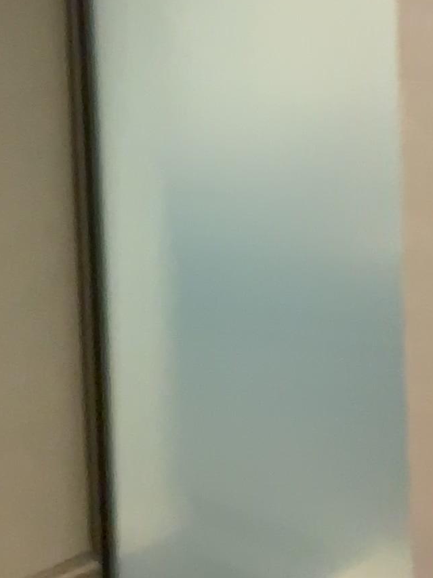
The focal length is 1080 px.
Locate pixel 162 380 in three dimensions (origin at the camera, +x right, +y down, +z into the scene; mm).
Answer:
(-129, 213, 2629)

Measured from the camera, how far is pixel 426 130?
163 centimetres

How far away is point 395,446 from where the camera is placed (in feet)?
7.21

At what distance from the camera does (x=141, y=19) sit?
2.51 meters

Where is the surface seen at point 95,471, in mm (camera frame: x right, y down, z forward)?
(-313, 470, 2932)

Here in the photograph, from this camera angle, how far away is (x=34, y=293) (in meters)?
2.76

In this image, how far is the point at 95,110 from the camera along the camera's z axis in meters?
2.72

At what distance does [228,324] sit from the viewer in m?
2.49

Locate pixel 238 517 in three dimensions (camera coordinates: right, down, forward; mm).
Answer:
(51, 514, 2555)

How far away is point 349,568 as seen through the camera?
7.69 ft

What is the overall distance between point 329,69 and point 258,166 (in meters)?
0.29

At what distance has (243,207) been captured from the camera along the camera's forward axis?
240cm

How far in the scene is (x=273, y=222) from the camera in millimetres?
2345
